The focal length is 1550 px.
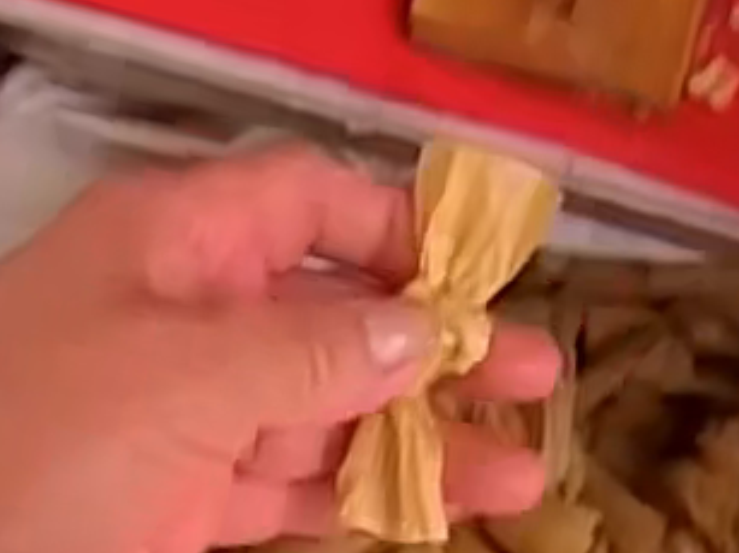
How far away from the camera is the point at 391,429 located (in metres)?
0.281

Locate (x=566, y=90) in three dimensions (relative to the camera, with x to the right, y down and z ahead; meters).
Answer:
(0.043, -0.040, 0.334)

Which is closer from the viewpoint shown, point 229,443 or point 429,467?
point 229,443

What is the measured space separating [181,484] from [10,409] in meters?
0.035

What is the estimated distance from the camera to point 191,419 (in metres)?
0.246

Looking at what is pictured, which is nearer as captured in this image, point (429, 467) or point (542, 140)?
point (429, 467)

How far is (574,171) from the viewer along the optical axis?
33.4cm

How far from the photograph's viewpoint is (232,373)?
252 millimetres

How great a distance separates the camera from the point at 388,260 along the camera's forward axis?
301mm

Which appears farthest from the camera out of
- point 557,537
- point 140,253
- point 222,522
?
point 557,537

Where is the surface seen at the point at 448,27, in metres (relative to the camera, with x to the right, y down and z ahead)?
(0.017, -0.053, 0.328)

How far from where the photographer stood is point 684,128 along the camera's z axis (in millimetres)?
333

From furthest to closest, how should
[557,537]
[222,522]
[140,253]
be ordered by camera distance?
[557,537] > [222,522] > [140,253]

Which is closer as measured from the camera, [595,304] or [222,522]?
[222,522]

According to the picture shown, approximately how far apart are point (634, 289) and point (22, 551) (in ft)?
1.019

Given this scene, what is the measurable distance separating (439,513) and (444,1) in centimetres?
11.3

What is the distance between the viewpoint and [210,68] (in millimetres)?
347

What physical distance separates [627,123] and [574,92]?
13 mm

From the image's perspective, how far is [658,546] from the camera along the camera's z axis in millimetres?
461

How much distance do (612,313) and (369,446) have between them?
24.2 cm

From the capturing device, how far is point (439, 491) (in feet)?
0.912

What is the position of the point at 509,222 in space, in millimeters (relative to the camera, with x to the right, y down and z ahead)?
(26, -10, 289)

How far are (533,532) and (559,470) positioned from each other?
1.28 inches
